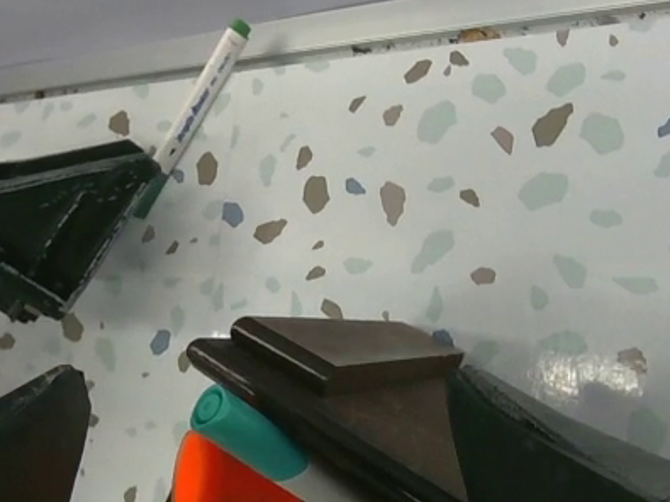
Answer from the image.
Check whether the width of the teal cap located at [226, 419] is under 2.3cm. Yes.
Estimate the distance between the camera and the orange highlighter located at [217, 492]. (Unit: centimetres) 16.9cm.
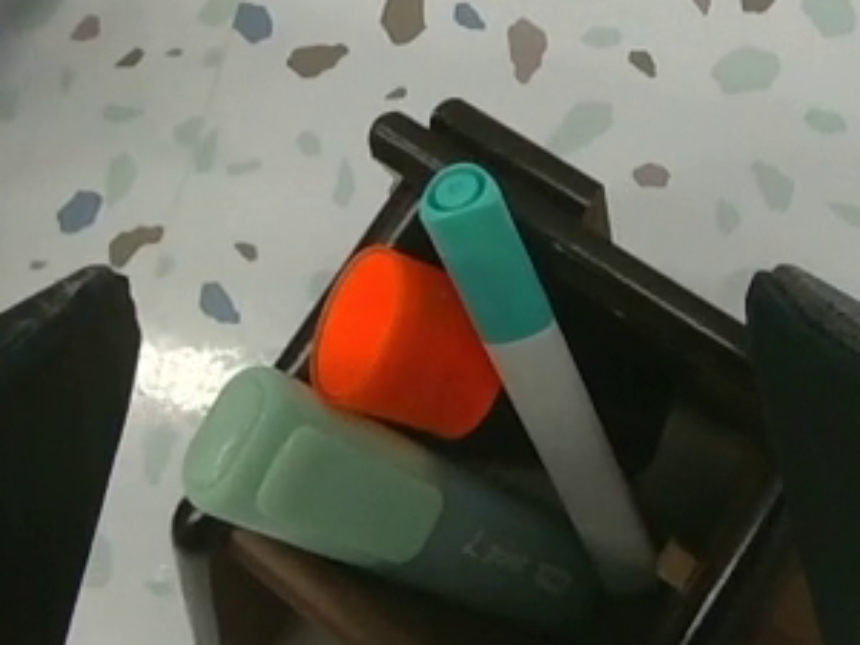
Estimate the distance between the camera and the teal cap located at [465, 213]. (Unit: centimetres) 16.6cm.
